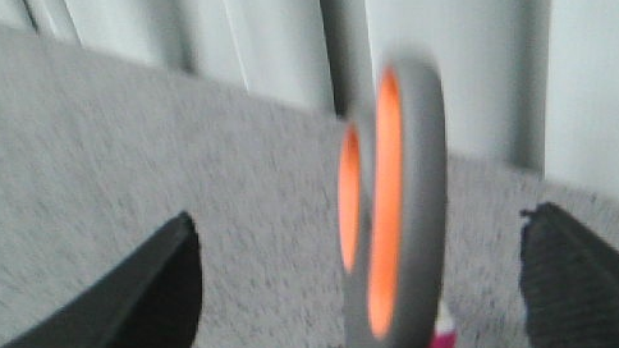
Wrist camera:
**Question:** I need to know whether the scissors is less than 4 in from the hand's fingertips.
**Answer:** Yes

